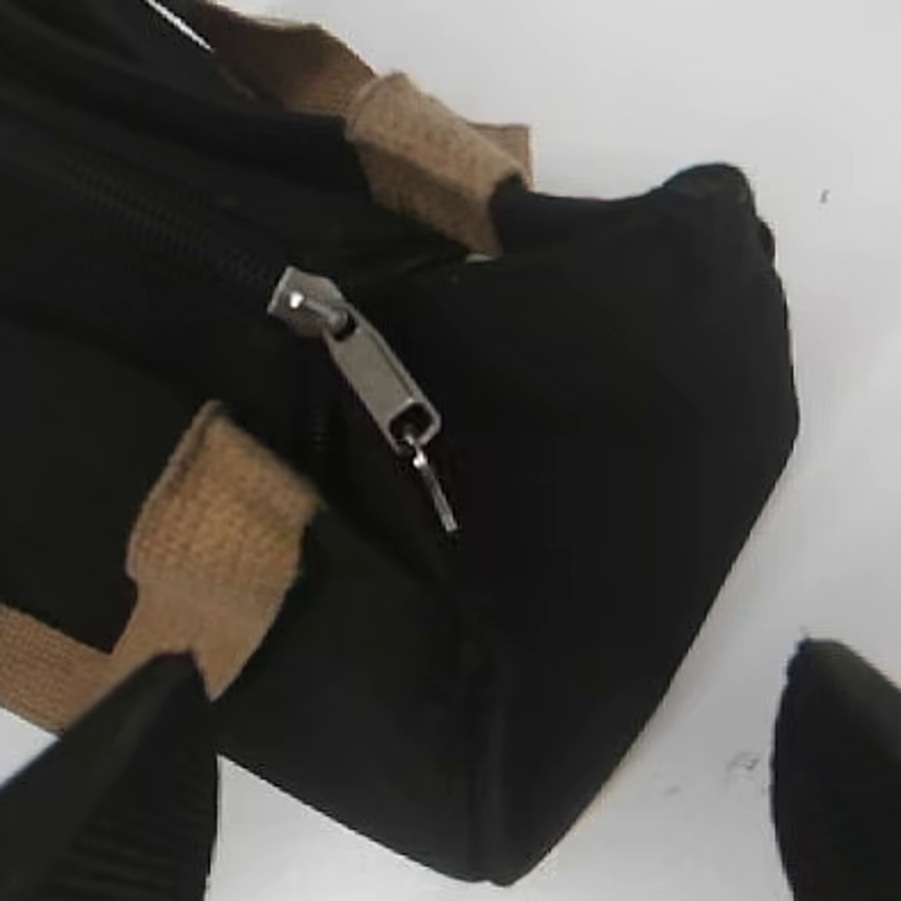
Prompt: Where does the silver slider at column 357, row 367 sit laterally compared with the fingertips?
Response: Left 1.9 cm.

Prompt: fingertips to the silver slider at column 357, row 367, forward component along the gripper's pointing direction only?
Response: 6.1 cm.

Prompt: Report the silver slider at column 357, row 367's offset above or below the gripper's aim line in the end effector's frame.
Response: Up 2.3 cm.

